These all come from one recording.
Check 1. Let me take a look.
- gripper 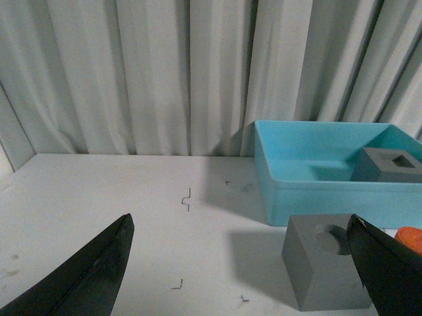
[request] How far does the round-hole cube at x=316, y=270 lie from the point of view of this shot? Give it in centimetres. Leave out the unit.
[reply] 29.1
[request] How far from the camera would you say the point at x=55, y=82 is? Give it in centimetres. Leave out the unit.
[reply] 56.0
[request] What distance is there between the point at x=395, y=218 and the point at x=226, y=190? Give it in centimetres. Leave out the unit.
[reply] 30.1
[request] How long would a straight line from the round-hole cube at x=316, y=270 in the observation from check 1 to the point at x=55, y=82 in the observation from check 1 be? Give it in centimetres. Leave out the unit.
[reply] 60.1
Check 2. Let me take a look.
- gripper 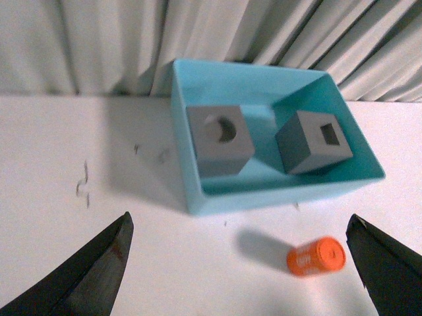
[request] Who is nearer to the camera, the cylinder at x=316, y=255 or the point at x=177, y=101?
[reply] cylinder at x=316, y=255
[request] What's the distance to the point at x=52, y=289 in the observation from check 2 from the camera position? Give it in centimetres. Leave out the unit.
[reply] 6.3
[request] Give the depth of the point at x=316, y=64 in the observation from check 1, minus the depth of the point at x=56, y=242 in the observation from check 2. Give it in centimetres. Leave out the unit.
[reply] 21.0
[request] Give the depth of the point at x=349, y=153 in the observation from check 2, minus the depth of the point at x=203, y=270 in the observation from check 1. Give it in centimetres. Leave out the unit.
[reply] 6.5
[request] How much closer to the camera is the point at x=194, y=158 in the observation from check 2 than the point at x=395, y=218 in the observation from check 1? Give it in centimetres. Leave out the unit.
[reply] 10.7
